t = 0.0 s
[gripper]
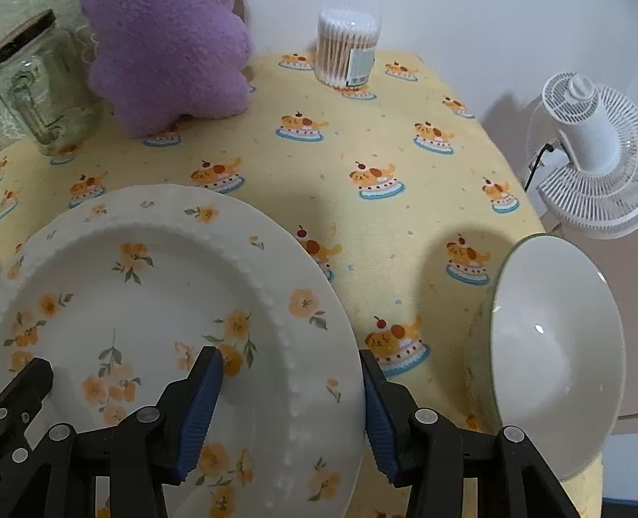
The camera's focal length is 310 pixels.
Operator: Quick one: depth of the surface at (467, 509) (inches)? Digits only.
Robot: 5.1
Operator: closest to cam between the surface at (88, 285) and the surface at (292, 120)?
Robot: surface at (88, 285)
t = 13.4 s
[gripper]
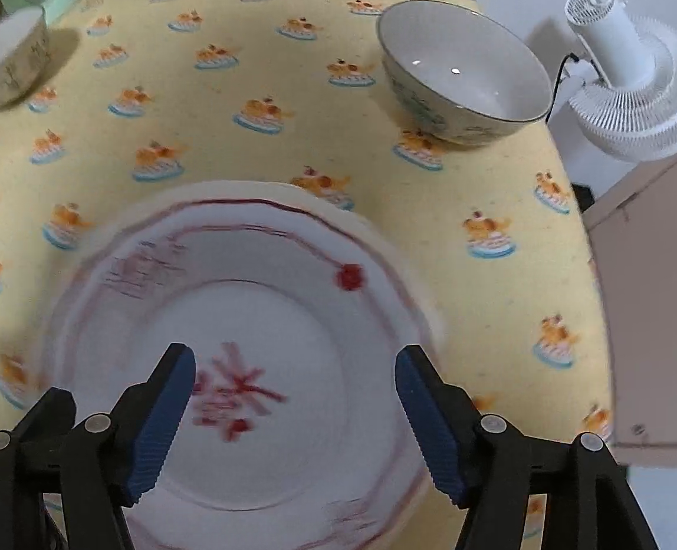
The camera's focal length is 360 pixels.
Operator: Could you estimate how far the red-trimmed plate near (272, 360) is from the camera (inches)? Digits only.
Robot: 6.5
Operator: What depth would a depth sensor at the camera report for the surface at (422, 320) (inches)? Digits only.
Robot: 6.0
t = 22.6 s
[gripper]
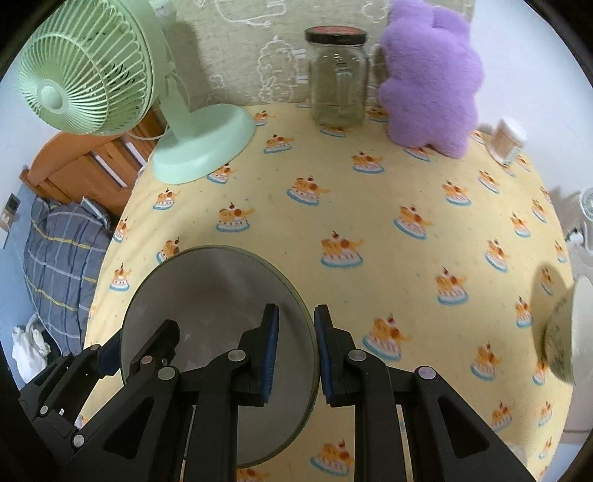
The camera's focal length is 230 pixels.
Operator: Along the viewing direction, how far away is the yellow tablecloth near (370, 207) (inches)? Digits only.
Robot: 8.6
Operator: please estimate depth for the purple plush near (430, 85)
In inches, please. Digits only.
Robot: 6.6
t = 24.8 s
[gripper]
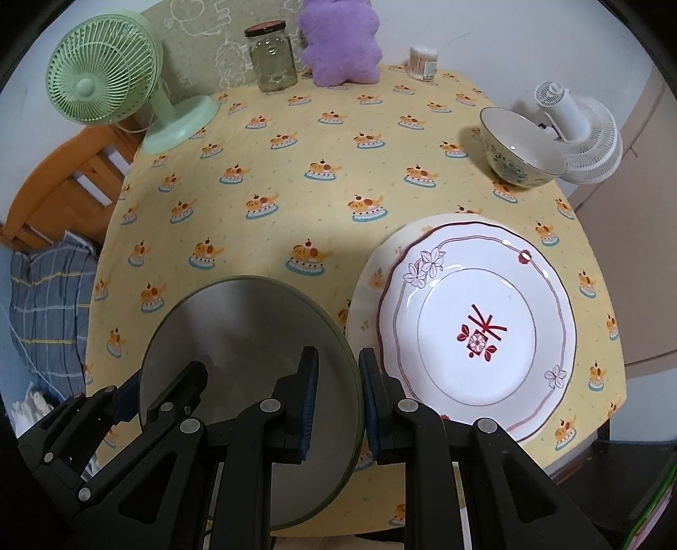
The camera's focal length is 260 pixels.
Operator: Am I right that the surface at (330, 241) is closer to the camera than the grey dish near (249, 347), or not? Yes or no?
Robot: no
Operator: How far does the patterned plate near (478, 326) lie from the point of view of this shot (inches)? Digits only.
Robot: 7.4
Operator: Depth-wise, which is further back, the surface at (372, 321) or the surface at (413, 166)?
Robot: surface at (413, 166)
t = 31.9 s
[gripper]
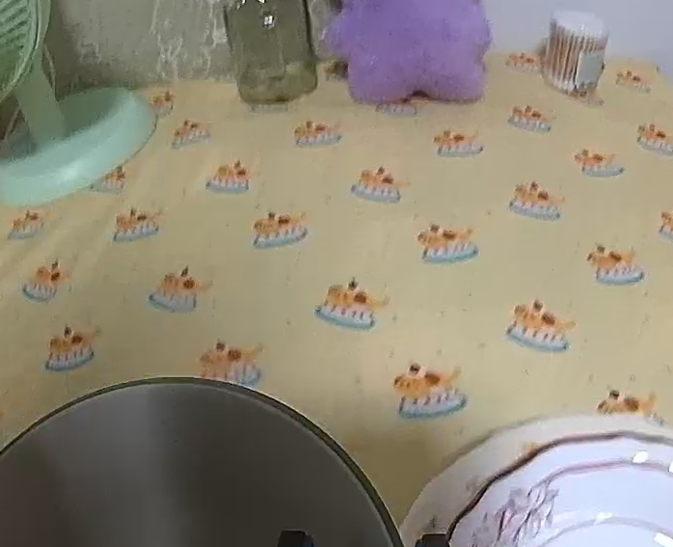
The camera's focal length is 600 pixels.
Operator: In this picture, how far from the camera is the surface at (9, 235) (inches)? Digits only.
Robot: 17.7
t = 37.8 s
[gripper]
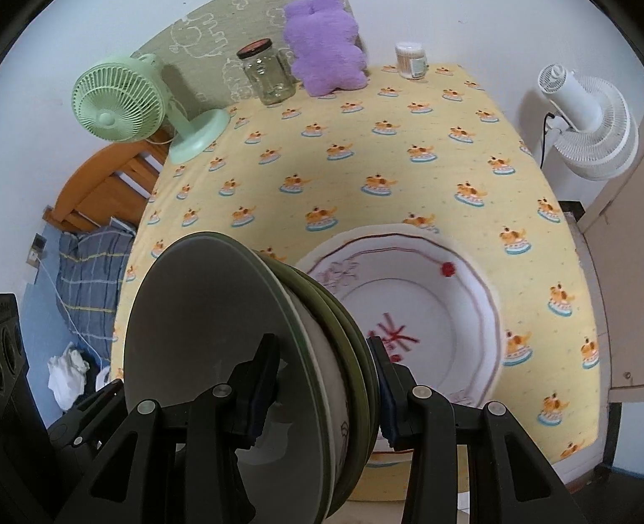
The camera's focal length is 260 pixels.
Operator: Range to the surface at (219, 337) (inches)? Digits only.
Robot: 4.9
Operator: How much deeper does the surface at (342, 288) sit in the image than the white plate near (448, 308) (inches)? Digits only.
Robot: 1.2
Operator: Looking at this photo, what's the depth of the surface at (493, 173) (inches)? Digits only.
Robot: 10.5
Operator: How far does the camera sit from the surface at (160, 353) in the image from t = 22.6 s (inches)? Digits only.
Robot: 4.1
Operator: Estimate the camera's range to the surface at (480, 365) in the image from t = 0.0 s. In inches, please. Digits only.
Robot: 4.4
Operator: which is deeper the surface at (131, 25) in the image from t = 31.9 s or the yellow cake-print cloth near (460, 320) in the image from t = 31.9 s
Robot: surface at (131, 25) in the image from t = 31.9 s
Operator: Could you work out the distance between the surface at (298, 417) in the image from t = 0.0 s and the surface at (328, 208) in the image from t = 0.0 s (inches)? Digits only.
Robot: 5.6
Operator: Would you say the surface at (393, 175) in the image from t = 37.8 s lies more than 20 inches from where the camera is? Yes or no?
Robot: no
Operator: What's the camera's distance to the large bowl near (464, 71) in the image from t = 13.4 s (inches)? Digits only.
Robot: 9.2
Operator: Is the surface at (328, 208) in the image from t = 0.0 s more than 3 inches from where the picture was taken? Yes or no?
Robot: yes
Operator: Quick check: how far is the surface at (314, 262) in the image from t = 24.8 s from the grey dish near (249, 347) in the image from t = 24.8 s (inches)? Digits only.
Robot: 4.6
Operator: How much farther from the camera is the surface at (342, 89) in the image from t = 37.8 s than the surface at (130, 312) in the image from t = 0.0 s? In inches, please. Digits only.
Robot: 11.3
